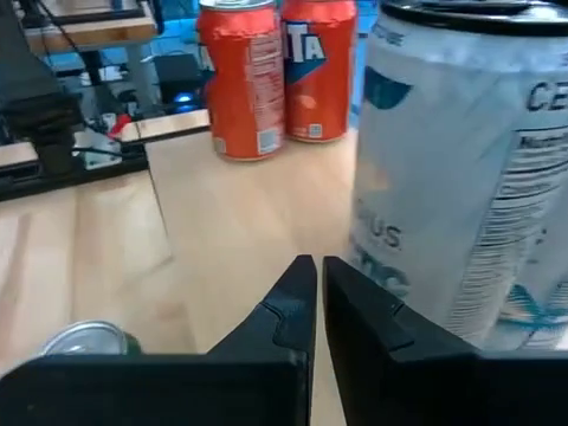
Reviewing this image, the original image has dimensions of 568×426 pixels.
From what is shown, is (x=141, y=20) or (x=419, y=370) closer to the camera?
(x=419, y=370)

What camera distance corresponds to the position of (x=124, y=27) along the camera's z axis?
1.368 m

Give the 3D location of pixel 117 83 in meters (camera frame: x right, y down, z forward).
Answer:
(-1.079, -0.842, 2.491)

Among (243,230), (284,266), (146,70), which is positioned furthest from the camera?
(146,70)

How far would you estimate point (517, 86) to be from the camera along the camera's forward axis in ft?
0.261

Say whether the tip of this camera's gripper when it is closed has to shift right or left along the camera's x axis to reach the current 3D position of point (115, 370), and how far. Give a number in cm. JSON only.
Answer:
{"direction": "left", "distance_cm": 2.8}

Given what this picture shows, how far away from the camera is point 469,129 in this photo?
0.088m

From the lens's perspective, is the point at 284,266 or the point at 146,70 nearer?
the point at 284,266

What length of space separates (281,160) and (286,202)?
6.0 centimetres

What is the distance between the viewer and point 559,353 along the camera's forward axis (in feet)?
0.118

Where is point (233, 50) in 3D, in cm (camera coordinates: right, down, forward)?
(-3.5, -11.4, 26.9)

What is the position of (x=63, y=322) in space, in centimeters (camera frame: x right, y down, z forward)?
(-21.9, 10.9, 38.4)

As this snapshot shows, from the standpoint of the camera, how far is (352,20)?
294 mm

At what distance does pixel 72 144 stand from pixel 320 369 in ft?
1.728

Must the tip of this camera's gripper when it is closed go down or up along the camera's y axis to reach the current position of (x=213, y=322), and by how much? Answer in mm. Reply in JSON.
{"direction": "down", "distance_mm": 41}

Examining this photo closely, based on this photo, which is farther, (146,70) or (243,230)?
(146,70)

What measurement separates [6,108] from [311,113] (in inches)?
15.76

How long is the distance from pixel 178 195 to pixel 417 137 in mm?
231

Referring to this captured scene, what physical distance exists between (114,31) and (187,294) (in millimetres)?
1454

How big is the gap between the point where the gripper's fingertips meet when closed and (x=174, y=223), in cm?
18.8

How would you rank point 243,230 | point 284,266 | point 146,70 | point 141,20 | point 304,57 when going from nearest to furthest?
point 284,266
point 243,230
point 304,57
point 141,20
point 146,70

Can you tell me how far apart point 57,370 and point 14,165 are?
2.256 feet

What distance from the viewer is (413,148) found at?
99 mm

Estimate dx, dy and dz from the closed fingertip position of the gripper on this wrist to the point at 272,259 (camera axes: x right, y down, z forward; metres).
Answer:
(-0.019, 0.012, 0.132)

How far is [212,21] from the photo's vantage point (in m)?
0.265

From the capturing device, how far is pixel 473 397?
1.43 inches

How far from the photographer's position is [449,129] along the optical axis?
9.1cm
